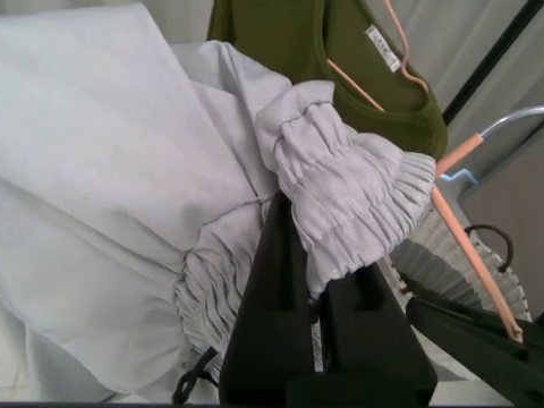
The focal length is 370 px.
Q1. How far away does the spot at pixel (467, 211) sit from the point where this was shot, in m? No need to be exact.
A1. 1.77

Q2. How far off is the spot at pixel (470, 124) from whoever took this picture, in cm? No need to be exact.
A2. 157

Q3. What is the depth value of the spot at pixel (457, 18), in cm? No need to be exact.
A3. 113

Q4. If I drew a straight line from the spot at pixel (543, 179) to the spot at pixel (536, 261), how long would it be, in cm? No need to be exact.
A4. 33

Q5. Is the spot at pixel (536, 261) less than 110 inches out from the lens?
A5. yes

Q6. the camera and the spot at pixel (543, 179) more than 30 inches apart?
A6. yes

